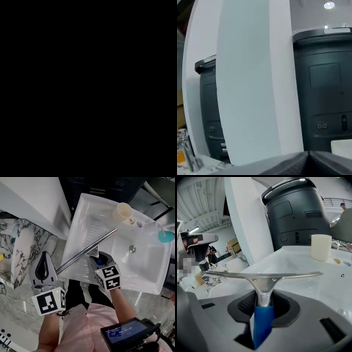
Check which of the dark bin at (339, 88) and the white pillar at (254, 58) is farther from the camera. the dark bin
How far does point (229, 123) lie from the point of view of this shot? It's 355 millimetres away.
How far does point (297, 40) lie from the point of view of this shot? It's 504 millimetres away.
